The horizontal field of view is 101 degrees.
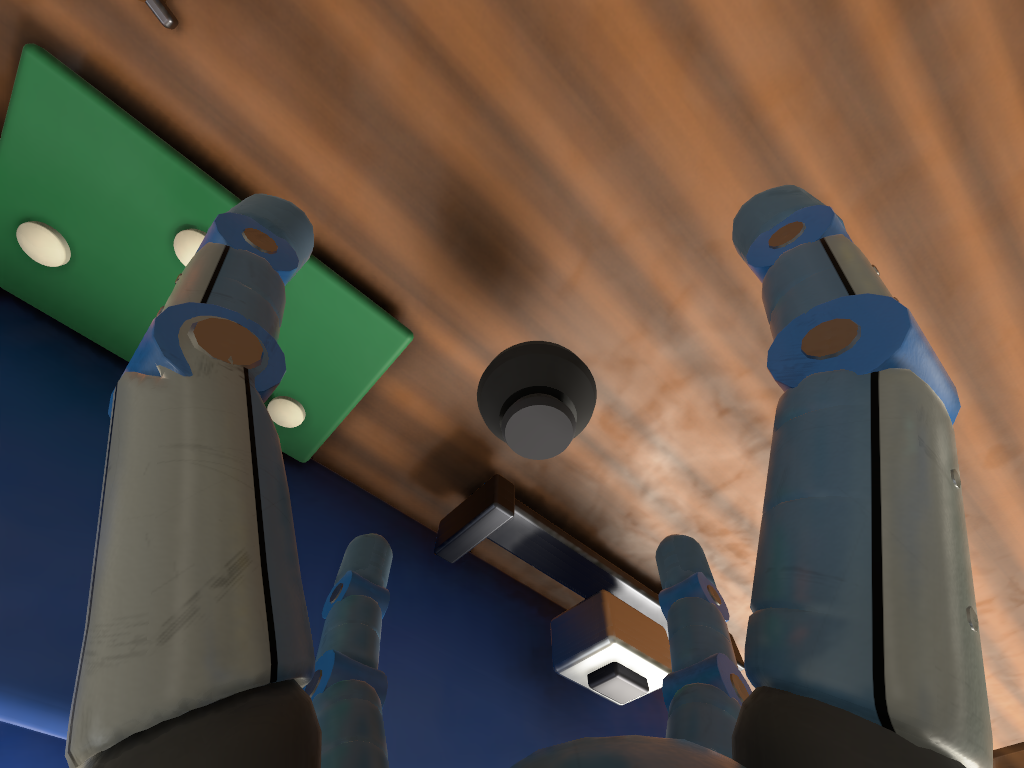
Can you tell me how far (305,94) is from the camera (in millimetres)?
198

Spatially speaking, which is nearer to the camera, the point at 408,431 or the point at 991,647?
the point at 408,431

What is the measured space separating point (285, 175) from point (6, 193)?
130mm

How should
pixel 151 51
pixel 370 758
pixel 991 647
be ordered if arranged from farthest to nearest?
1. pixel 991 647
2. pixel 151 51
3. pixel 370 758

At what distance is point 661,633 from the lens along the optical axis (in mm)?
308

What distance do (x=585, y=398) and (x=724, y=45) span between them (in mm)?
167

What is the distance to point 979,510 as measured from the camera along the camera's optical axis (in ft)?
1.07

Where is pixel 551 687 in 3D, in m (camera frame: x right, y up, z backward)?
(0.030, -0.229, -0.320)

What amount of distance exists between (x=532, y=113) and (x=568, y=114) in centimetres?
1.7

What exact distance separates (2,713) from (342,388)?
0.573 ft

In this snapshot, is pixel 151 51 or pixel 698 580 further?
pixel 151 51

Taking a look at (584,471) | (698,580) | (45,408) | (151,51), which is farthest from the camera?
(584,471)

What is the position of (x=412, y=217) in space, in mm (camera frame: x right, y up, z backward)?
(-53, 88, -225)

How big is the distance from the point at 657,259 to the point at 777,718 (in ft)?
0.74

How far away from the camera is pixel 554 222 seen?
0.23m

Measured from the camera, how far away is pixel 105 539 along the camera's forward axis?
44mm

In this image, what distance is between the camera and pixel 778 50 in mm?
188

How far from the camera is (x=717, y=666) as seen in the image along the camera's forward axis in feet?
0.36

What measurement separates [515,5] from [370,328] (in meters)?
0.16

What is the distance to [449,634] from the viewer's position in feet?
0.95

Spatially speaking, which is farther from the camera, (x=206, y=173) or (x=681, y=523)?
(x=681, y=523)

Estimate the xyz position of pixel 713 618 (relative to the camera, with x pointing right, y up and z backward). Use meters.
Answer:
(0.062, -0.072, -0.130)

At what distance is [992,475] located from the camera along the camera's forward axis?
0.31 metres
